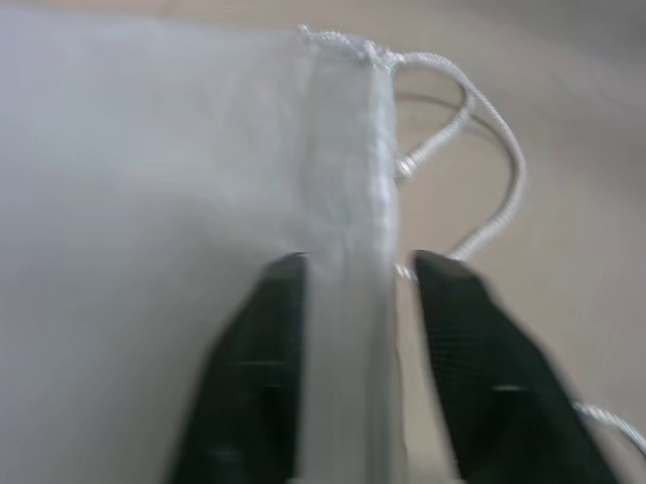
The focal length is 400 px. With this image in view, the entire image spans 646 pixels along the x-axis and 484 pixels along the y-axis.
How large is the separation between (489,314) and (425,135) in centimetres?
8.5

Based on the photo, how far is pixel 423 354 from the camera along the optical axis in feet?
0.358

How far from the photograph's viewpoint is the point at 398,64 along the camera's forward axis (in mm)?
154

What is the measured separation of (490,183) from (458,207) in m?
0.017

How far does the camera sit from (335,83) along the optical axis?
16.3cm

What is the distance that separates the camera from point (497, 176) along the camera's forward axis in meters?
0.138

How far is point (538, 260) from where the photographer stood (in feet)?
0.408

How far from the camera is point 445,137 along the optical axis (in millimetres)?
143

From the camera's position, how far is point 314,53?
0.553 feet

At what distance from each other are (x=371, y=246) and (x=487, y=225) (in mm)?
38

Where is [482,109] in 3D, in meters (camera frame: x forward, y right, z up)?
(0.149, 0.060, 0.050)

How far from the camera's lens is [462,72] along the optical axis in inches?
6.13

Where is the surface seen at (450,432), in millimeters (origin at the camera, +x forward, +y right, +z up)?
(73, 24, -35)

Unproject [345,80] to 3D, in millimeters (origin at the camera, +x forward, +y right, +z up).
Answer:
(163, 9, 67)

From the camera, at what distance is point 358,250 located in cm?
12.5

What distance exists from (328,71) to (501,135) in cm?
7.3

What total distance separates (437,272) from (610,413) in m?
0.066

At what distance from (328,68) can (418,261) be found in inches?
4.02
